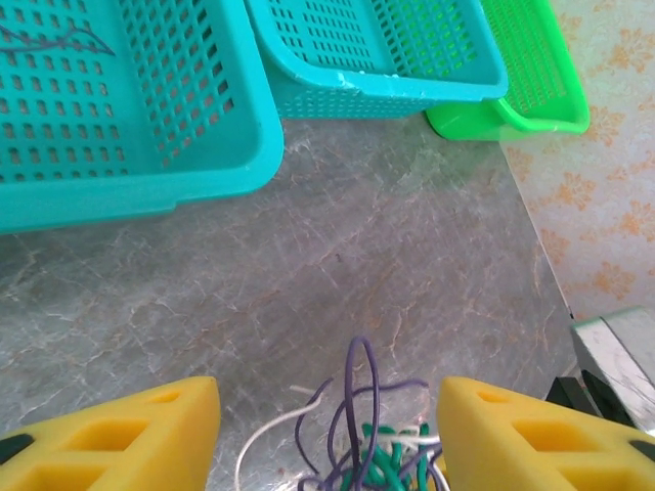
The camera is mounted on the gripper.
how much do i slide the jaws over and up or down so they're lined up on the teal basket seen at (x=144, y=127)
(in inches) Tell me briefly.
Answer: 4.7 in to the left and 1.1 in up should do it.
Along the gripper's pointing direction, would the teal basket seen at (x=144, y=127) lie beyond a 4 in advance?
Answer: yes
